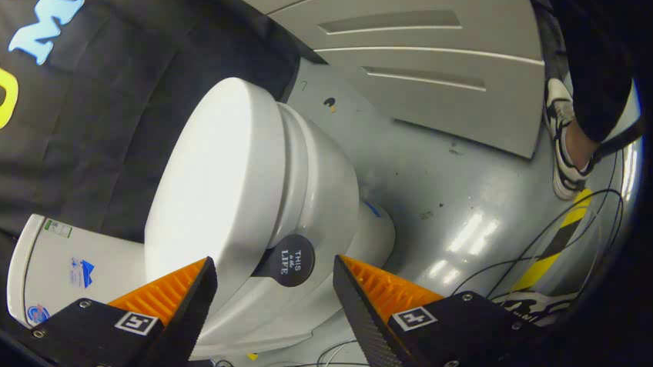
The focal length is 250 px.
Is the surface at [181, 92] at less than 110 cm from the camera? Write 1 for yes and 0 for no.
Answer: 1
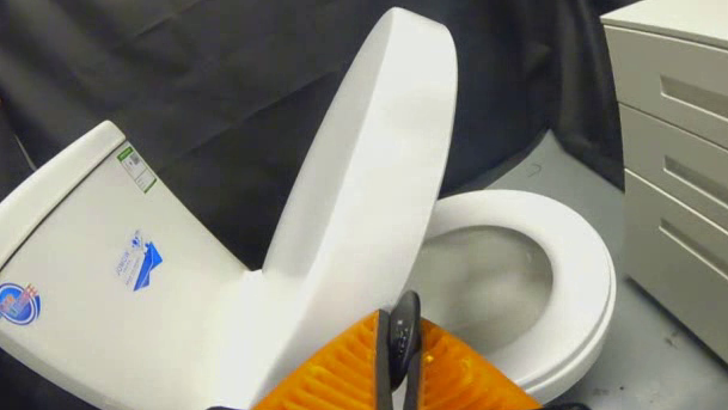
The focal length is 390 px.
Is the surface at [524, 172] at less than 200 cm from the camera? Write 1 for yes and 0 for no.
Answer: 1
